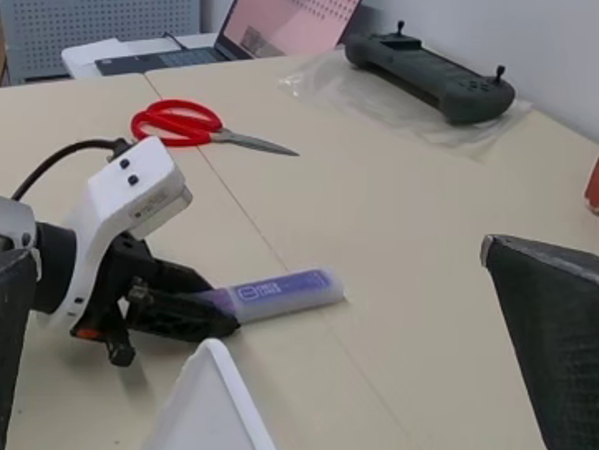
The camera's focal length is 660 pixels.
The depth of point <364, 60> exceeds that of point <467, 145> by 13.3 cm.
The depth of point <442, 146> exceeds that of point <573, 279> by 61.2 cm.
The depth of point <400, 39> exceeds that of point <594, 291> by 78.0 cm.
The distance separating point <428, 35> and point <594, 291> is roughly 92.2 cm.
